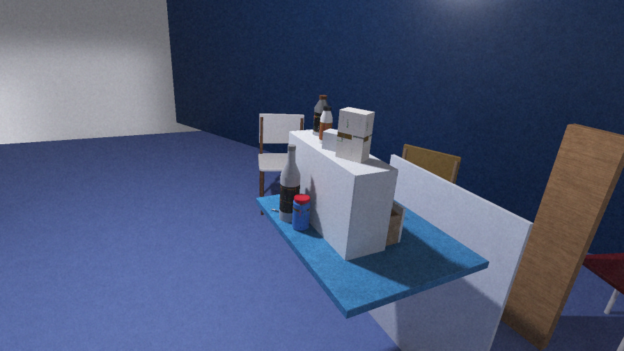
Let me check the distance from the box located at (354,134) to the jar located at (301,212). In feet, please. Answer: 1.2 ft
In three-dimensional space, how far apart are the spot at (388,185) and the bottle located at (325,121)? In feet, please. Answer: 1.1 ft
Camera-to-box located at (354,134) range? In feet, please. Answer: 3.8 ft
Distance of the spot at (379,210) relative to the spot at (283,219)? In feet, please. Answer: 1.3 ft
Not the pixel distance, the real one: how far is the spot at (583,174) from the spot at (339,269)? In feet, please. Answer: 4.6 ft
Estimate depth: the jar located at (301,212). In feet, please. Answer: 4.3 ft
Which is further into the scene, the spot at (583,174) or the spot at (298,205)? Answer: The spot at (583,174)
